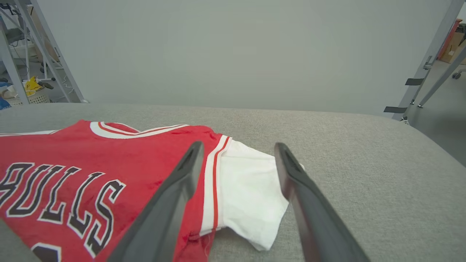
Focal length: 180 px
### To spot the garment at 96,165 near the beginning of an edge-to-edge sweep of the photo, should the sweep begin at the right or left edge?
left

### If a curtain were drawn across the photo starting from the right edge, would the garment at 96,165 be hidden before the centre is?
no

